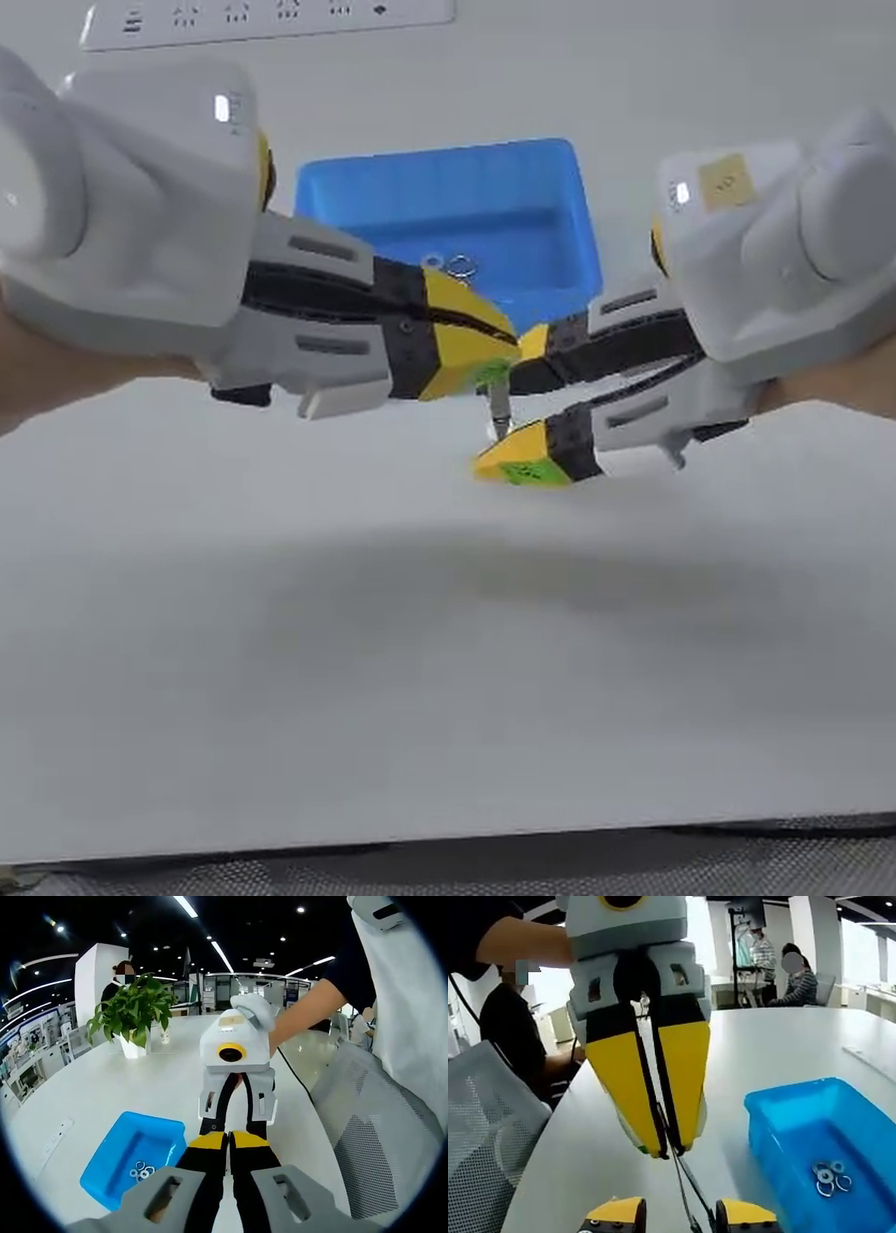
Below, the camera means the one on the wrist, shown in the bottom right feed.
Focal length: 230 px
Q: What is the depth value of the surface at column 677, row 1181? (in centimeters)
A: 17.6 cm.
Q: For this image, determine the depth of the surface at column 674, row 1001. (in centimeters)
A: About 10.1 cm.
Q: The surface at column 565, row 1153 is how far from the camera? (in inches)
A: The surface at column 565, row 1153 sits about 8.8 in away.
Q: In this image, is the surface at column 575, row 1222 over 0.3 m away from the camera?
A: no
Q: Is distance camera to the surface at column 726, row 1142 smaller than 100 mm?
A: no
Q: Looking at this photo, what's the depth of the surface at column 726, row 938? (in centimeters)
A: About 386.4 cm.
